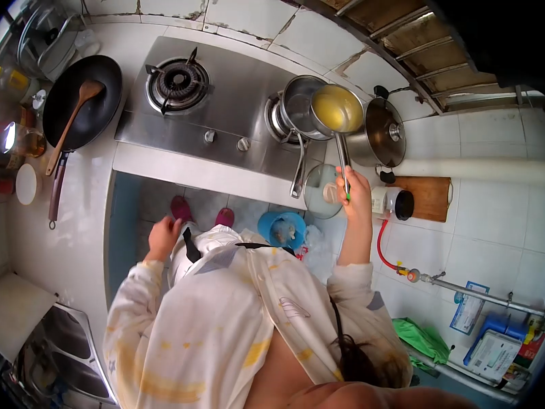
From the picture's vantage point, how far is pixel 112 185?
1.628ft

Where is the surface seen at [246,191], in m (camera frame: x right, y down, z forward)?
(-0.080, -0.041, 0.636)

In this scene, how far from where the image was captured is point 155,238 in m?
0.461

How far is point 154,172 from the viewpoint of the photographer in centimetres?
52.8

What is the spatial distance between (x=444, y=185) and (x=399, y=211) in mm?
235

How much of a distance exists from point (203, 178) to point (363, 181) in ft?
1.417

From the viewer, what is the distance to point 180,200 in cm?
123.5

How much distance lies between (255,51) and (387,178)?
660mm

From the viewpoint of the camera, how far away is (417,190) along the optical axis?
2.382ft

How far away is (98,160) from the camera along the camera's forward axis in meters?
0.452

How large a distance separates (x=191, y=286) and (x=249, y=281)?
3.70 inches

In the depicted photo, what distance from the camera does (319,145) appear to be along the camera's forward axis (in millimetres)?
735

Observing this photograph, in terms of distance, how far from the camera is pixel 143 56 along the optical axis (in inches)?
18.01

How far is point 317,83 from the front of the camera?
539mm

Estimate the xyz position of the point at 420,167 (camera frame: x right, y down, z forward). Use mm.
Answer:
(590, -143, 668)

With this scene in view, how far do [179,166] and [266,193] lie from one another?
28.0cm

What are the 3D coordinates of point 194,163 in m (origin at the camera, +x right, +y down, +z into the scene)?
(-0.225, -0.118, 0.570)

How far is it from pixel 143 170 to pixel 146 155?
0.044 metres
